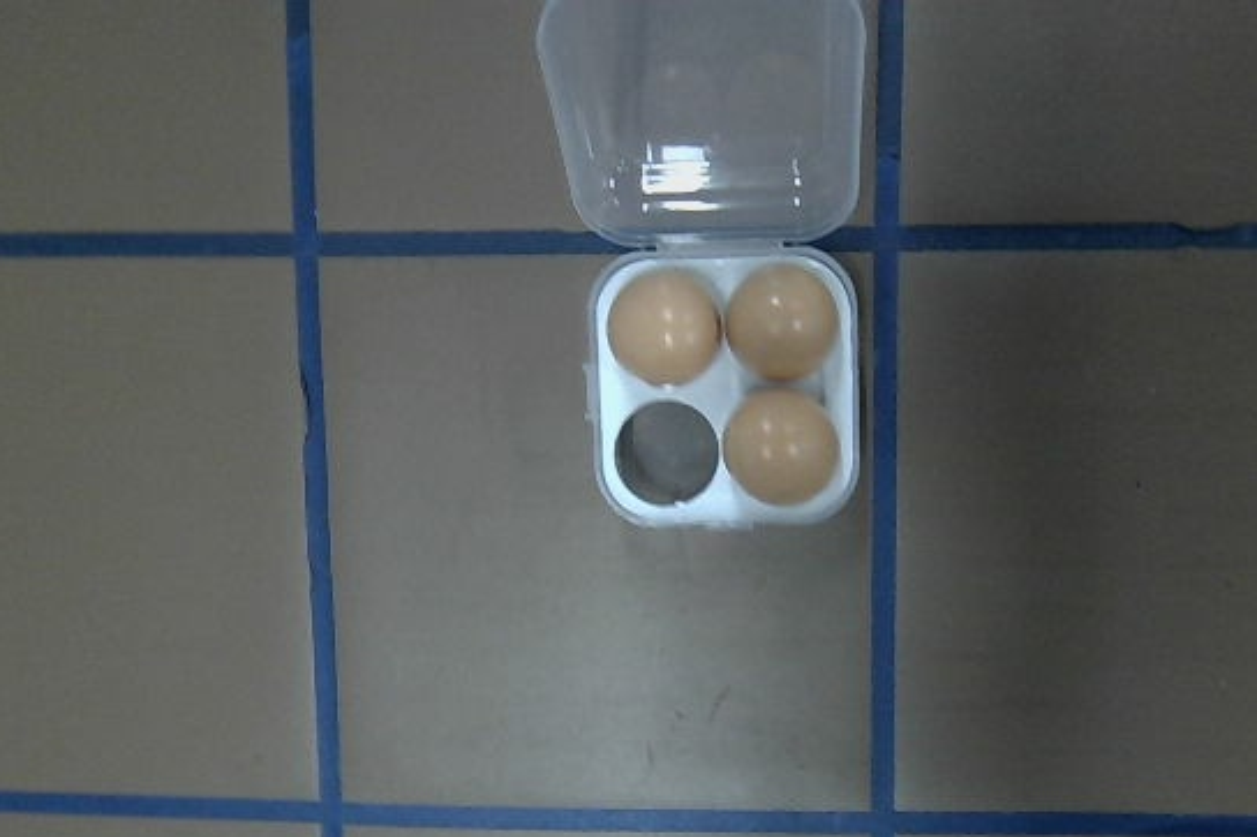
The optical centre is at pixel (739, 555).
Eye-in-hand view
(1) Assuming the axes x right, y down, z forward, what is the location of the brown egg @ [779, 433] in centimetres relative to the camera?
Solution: (1.4, -4.4, 38.5)
